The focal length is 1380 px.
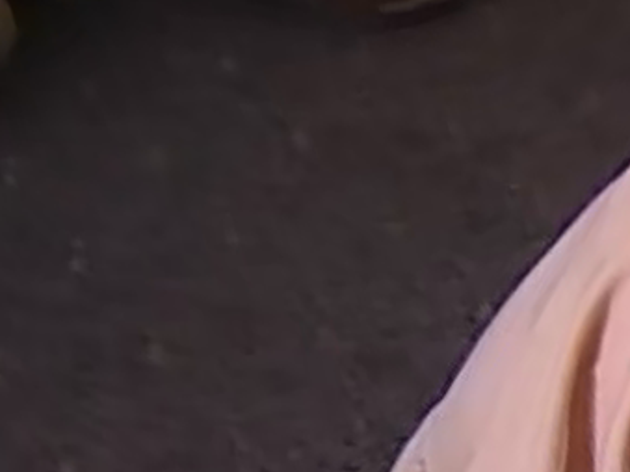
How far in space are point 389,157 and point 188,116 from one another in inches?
5.94

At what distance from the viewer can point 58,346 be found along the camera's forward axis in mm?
871

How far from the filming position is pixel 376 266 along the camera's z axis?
887 mm

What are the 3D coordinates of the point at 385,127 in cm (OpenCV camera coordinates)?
(5.0, -7.8, 98.9)

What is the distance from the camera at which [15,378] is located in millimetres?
856

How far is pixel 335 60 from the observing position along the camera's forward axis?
1018 mm

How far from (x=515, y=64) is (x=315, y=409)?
13.09 inches

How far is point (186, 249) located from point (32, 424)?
0.16 meters

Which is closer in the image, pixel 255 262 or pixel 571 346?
pixel 571 346

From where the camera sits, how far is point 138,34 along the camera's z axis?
3.437ft

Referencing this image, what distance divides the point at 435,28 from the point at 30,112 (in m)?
0.31

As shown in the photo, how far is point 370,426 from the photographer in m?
0.80

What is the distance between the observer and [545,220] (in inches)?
35.56

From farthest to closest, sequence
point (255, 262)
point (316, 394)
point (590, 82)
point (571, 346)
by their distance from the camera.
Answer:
point (590, 82)
point (255, 262)
point (316, 394)
point (571, 346)

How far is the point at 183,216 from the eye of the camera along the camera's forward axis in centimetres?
93.9

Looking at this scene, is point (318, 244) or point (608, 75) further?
point (608, 75)

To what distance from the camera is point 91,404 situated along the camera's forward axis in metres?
0.84

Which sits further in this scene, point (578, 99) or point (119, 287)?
point (578, 99)

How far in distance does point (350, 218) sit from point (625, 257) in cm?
59.3

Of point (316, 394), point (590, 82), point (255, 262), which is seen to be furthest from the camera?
point (590, 82)

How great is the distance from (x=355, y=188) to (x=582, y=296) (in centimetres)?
61.0

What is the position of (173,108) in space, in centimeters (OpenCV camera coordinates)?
(-10.3, -9.3, 100.8)

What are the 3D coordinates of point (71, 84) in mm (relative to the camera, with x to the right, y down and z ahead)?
(-182, -113, 1026)
